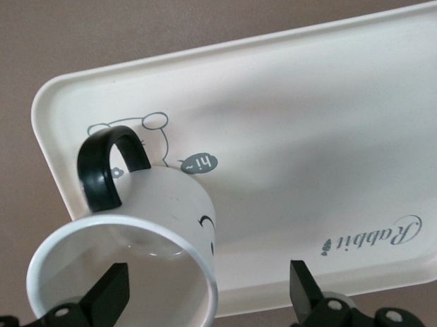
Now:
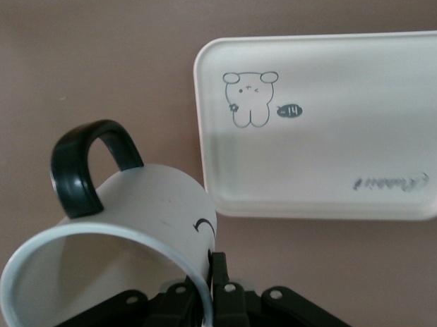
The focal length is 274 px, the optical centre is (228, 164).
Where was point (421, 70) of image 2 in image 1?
[370, 75]
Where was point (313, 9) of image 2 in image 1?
[191, 13]
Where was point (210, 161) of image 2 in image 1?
hidden
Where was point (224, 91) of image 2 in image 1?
hidden
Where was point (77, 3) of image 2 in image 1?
out of view
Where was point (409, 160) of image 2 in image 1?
[388, 201]
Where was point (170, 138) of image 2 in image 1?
[40, 230]
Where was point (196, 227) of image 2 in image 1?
moved
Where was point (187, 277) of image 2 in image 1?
on the gripper
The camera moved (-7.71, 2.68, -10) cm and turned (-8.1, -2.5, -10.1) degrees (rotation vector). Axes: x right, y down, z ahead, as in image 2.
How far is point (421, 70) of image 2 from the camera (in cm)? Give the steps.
Match in image 1: (370, 75)
Lens distortion: small
Without the rotation = (370, 75) rotated by (8.1, 2.5, 10.1) degrees = (412, 57)
Shift in y = 57 − 70 = -13 px
Pixels from centre = 57 − 164 = -107 px
Depth = (focal length × move down − pixels from centre × move ahead) / shift = (274 × 2.68 − (-107) × (-10)) / (-13) = (734.32 − 1070) / (-13) = -335.68 / (-13) = 25.8 cm
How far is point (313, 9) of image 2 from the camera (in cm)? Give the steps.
Match in image 1: (191, 13)
Lens distortion: small
Without the rotation = (191, 13) rotated by (8.1, 2.5, 10.1) degrees = (233, -45)
Shift in x = 233 − 313 = -80 px
Pixels from centre = 233 − 228 = 5 px
Depth = (focal length × move right − pixels from centre × move ahead) / shift = (274 × (-7.71) − 5 × (-10)) / (-80) = (-2112.54 − (-50)) / (-80) = -2062.54 / (-80) = 25.8 cm
